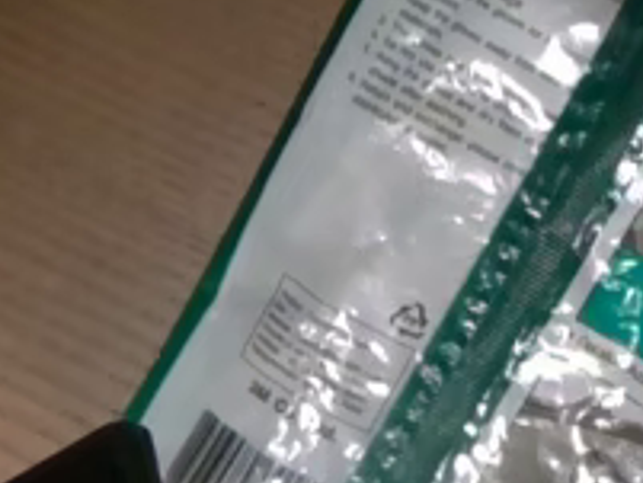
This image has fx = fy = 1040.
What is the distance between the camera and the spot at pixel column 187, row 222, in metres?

0.259 metres

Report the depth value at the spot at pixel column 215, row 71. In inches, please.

9.8 inches

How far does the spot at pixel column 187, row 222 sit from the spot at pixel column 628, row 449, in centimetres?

11.5 centimetres

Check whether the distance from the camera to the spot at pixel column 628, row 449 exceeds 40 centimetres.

nope

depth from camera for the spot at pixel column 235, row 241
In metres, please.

0.249 metres

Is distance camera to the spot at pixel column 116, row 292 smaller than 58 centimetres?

yep

